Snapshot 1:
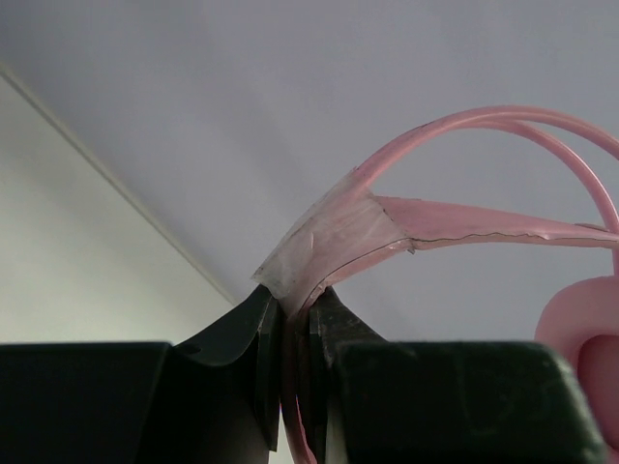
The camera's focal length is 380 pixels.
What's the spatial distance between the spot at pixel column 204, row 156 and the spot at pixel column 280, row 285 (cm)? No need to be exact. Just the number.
53
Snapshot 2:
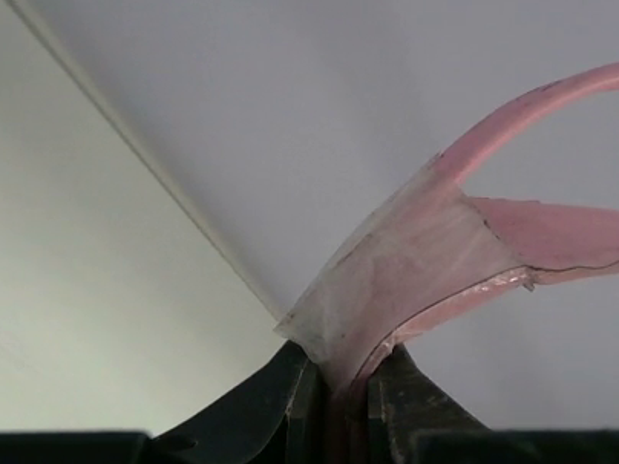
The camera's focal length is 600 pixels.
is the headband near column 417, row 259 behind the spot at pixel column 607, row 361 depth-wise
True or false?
False.
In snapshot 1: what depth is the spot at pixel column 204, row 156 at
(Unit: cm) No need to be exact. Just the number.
60
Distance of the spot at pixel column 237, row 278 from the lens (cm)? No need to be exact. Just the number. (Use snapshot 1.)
75
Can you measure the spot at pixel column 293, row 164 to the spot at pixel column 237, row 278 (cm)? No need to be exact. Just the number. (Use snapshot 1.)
28
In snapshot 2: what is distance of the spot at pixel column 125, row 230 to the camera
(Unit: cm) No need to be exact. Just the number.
58
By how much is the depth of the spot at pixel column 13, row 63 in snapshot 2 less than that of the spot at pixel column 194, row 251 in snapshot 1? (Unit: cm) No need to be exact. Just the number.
20
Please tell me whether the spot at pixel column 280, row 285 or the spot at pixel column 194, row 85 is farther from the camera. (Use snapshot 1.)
spot at pixel column 194, row 85
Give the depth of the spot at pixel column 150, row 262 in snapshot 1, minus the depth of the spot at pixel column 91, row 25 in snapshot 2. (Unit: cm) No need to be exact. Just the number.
8
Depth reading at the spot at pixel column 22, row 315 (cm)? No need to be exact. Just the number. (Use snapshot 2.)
47
